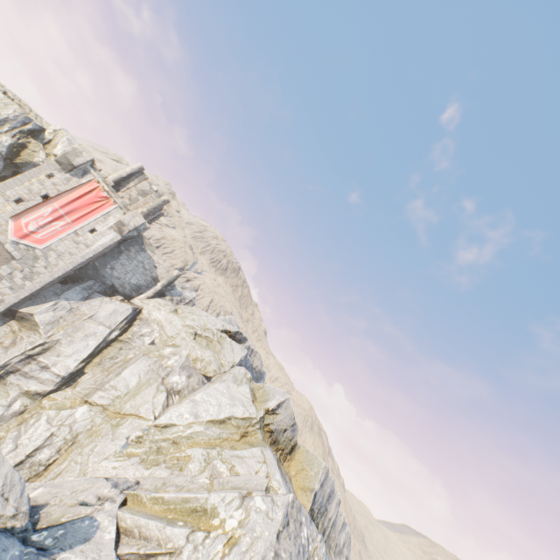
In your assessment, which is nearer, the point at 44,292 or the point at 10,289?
the point at 10,289

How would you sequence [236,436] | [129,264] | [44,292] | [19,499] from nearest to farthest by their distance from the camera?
[19,499]
[236,436]
[44,292]
[129,264]

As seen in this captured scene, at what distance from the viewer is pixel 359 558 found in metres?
51.8

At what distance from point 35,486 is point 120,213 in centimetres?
2324

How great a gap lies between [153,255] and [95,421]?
18.6 meters

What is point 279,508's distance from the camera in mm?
13680

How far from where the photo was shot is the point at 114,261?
101ft

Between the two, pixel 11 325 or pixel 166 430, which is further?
pixel 11 325

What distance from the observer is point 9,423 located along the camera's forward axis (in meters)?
20.0

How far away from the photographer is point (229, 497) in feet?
43.6

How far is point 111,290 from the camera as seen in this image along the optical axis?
1197 inches

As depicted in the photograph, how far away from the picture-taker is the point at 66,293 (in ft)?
89.9

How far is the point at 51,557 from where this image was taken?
30.5 ft

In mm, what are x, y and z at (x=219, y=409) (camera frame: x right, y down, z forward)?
(-4656, 9948, 21438)

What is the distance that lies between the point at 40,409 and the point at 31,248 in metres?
14.1

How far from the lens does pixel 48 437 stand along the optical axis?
17.9 meters

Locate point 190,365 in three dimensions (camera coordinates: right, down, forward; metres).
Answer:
(-8.06, 7.67, 25.17)

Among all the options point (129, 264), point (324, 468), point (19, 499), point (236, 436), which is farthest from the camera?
point (129, 264)

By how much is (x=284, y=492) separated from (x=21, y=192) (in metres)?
32.7

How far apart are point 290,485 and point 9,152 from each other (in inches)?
1489

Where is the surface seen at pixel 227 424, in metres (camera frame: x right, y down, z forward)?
(-3.93, 10.94, 21.16)

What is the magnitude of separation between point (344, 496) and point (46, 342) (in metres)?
70.5

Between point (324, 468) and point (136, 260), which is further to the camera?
point (136, 260)
